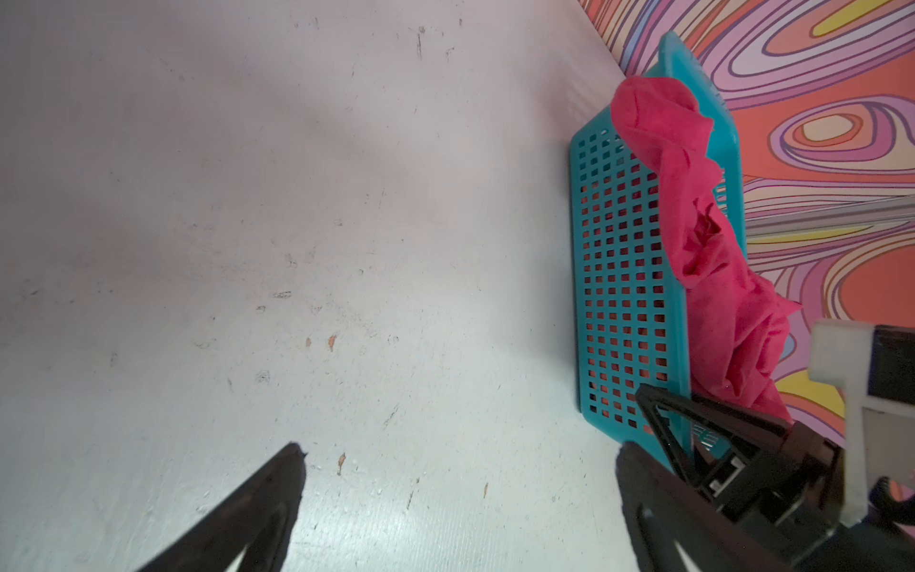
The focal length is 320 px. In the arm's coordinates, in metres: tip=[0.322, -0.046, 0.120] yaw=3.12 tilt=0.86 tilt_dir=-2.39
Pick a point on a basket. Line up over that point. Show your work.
Basket: pixel (630, 296)
Going straight down, the gripper lands at: (330, 395)
Offset right in the picture ≈ 0.232 m
Offset up in the picture ≈ 0.056 m
Picture right, in the arm's axes = (cos(yaw), sin(yaw)) = (cos(3.12), sin(3.12)) = (-1.000, 0.022)
Picture up, in the arm's axes = (-sin(yaw), cos(yaw)) = (-0.022, -1.000)
Move = offset right × picture right + offset up × picture up = 0.232 × (-1.000, 0.022) + 0.056 × (-0.022, -1.000) = (-0.233, -0.051) m
Goal = tip + move = (0.322, -0.046) + (-0.233, -0.051) = (0.089, -0.097) m
Distance to move = √((-0.233)² + (-0.051)²) = 0.239 m
Lined up to begin with (within 0.02 m)? 0.239 ≥ 0.02, so no
